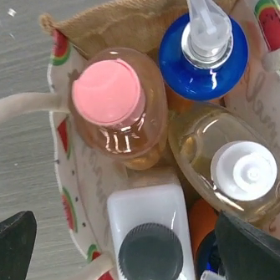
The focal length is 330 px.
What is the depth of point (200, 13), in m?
0.157
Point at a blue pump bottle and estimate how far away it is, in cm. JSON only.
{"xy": [205, 45], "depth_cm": 16.8}
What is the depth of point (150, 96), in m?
0.168
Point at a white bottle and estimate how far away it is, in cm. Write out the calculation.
Location: (151, 251)
Opposite edges: (113, 245), (189, 235)
Span in the image = √((189 − 113)² + (245 − 235)²) = 77 px
True span ≈ 4.4 cm
Depth = focal length × true span / span in the image = 330 × 4.4 / 77 = 18.9 cm
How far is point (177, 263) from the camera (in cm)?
17.5
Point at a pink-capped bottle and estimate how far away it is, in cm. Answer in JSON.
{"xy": [110, 100], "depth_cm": 14.5}
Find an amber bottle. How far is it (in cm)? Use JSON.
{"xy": [234, 171], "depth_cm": 15.9}
